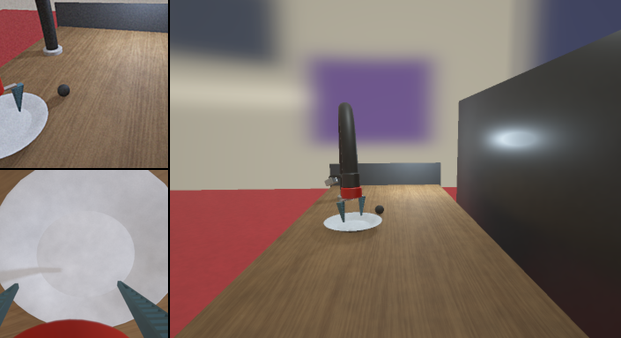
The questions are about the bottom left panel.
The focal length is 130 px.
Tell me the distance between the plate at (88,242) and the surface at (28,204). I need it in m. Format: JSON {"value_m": 0.077}
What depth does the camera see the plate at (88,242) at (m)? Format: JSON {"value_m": 0.162}
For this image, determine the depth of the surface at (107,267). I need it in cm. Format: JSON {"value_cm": 17.9}
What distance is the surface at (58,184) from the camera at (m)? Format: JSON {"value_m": 0.122}
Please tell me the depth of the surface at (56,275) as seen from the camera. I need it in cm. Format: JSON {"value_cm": 18.2}
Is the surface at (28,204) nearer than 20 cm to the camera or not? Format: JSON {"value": true}
